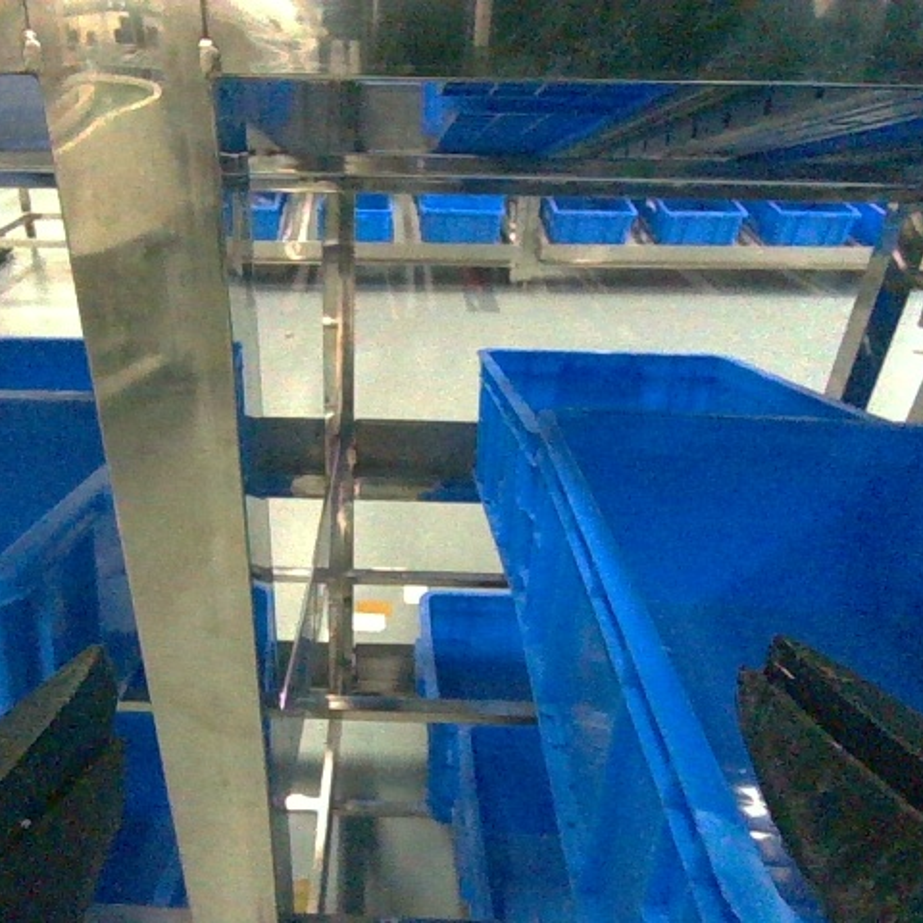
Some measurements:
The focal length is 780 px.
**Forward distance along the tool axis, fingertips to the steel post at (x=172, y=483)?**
10.9 cm forward.

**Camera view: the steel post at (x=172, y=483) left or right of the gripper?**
Left, judging by the image.

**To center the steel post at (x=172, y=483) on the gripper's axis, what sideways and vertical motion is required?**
Move the gripper 6.2 cm left and 3.9 cm down.

